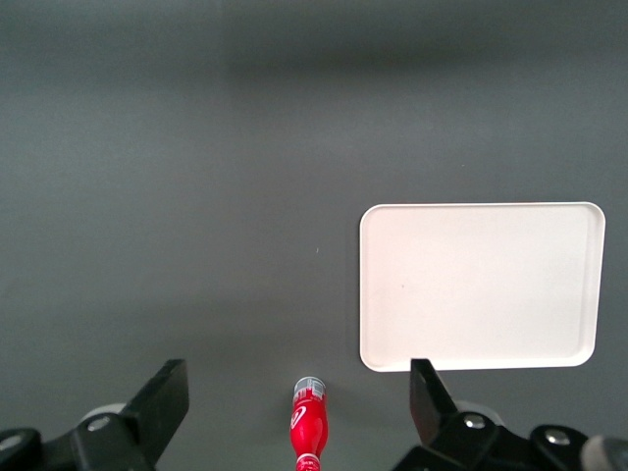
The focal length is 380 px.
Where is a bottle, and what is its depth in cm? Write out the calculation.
Location: (308, 422)
Edge pixels: (290, 423), (328, 423)
Size in pixels = 328 - 290 = 38 px
Physical size ≈ 5.3 cm
Depth = focal length * physical size / size in pixels = 380 * 5.3 / 38 = 53.0 cm
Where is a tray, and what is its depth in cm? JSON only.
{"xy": [481, 285], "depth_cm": 59.9}
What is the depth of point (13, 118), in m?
0.553
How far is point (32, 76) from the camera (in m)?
0.546
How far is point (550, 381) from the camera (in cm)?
62.5
